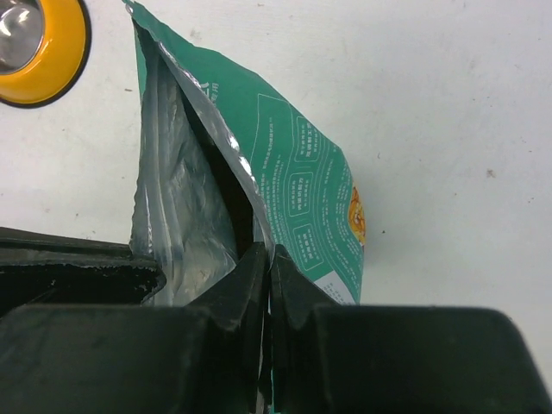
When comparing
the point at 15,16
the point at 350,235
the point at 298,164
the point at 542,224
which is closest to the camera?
the point at 298,164

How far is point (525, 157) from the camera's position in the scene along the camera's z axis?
0.429 metres

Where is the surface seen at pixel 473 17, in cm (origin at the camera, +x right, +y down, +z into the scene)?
(25.7, -24.3, 43.2)

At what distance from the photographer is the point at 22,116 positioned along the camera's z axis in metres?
0.540

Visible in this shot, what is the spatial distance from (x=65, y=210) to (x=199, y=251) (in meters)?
0.493

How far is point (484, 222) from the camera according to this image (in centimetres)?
43.9

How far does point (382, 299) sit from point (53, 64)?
0.583 m

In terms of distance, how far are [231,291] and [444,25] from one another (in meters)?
0.493

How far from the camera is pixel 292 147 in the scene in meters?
0.202

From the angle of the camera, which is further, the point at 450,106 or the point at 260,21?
the point at 260,21

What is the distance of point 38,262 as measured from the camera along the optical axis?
103 mm

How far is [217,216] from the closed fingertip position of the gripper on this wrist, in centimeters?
2.7

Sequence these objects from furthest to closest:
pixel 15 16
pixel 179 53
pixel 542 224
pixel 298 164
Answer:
pixel 15 16, pixel 542 224, pixel 298 164, pixel 179 53

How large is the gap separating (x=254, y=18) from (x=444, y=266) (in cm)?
42.9

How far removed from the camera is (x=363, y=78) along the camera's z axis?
0.456 metres

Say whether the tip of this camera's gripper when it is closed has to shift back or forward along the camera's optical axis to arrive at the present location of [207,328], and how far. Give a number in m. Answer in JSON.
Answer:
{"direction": "back", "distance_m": 0.110}

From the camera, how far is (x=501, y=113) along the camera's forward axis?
1.415 ft

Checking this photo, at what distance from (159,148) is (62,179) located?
500mm

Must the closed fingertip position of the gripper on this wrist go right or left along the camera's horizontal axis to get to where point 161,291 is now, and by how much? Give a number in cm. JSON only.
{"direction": "left", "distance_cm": 4.2}

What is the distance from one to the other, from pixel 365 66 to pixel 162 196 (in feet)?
1.340

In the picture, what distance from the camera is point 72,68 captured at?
0.512 metres

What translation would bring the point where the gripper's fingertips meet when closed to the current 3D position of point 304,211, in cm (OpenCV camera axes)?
(2.3, -1.5, 7.2)

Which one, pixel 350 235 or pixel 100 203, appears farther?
pixel 100 203

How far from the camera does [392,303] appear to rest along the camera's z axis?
1.514 ft

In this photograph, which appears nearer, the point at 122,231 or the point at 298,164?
the point at 298,164

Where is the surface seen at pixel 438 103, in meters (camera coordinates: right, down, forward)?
(0.216, -0.134, 0.443)

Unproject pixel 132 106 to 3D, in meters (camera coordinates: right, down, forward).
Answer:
(-0.214, -0.150, 0.510)
